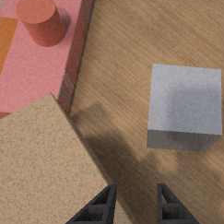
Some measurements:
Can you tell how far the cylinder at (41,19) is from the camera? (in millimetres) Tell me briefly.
Roughly 236 millimetres from the viewpoint.

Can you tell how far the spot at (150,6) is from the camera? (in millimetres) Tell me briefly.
Roughly 312 millimetres from the viewpoint.

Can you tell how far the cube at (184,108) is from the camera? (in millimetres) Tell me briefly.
Roughly 201 millimetres from the viewpoint.

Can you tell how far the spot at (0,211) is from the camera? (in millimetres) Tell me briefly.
Roughly 152 millimetres from the viewpoint.

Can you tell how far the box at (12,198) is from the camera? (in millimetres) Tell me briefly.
Roughly 154 millimetres from the viewpoint.

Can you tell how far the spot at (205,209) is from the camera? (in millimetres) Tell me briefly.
Roughly 223 millimetres from the viewpoint.

